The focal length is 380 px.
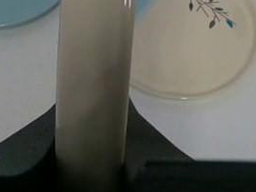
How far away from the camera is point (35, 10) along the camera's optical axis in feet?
1.463

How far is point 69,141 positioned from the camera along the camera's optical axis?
81mm

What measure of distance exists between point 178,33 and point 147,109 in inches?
4.16

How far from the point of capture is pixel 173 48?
44.9 cm

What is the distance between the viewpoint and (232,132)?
16.58 inches

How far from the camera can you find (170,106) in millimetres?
424

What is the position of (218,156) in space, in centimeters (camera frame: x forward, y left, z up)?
(41.1, -9.5, -6.2)

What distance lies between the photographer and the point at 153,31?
455 millimetres

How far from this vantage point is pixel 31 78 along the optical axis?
42.0cm

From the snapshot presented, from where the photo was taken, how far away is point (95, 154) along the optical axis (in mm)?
81

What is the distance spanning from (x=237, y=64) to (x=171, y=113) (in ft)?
0.338

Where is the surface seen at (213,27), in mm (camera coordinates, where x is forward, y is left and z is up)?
(464, -106, 86)

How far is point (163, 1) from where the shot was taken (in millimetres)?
472

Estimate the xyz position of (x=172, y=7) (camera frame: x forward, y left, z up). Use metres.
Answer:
(0.470, -0.056, 0.113)

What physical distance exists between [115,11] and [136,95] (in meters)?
0.351

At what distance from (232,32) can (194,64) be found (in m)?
0.070

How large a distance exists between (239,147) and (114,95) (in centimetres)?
36.3

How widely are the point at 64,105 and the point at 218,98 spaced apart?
1.221 feet
